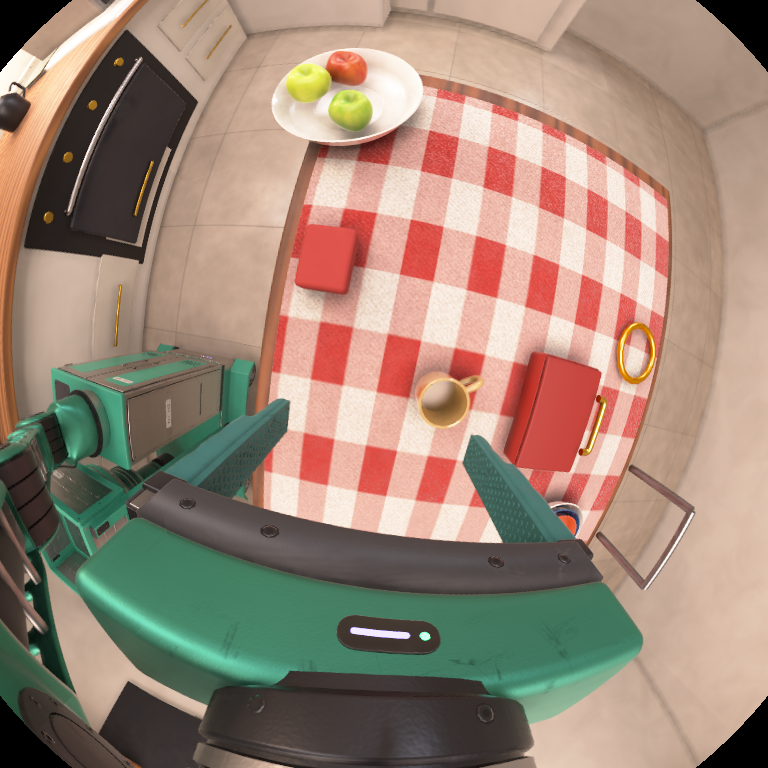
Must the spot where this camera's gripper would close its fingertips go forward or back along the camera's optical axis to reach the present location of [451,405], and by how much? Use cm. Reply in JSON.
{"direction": "forward", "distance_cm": 28.2}

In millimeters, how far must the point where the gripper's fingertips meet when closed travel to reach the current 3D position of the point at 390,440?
314

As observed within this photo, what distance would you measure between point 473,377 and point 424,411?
0.10m

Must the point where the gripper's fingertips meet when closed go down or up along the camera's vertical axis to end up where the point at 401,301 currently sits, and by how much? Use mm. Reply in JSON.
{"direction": "up", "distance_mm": 167}

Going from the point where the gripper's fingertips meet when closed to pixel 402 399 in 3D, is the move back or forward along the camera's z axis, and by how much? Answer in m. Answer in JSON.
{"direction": "forward", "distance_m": 0.292}

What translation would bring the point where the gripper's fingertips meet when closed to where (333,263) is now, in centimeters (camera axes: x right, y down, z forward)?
(-6.9, -20.9, 19.9)

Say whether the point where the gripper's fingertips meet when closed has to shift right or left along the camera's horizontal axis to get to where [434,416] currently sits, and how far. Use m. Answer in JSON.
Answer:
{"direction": "right", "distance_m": 0.084}

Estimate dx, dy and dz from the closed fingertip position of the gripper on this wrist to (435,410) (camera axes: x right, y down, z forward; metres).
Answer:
(0.090, 0.010, 0.290)

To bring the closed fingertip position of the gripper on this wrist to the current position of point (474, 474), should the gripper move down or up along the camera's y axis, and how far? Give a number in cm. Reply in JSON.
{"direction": "down", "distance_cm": 2.4}

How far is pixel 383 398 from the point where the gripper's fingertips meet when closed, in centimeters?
29.2

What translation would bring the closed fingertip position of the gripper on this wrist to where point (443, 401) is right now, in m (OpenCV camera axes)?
(0.103, -0.006, 0.287)

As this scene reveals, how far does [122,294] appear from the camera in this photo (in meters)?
0.99

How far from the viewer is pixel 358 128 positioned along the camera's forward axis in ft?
1.18

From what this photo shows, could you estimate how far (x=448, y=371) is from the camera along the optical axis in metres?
0.49

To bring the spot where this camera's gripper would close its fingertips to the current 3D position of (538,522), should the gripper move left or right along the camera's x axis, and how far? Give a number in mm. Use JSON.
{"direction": "right", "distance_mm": 68}

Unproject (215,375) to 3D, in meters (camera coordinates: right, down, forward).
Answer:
(-0.620, -0.031, 0.978)

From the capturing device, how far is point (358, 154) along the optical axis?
1.344ft

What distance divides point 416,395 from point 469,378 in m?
0.09

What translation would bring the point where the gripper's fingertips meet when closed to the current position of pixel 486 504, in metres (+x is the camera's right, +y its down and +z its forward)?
(0.061, 0.033, -0.054)

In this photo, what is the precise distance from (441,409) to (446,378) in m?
0.10
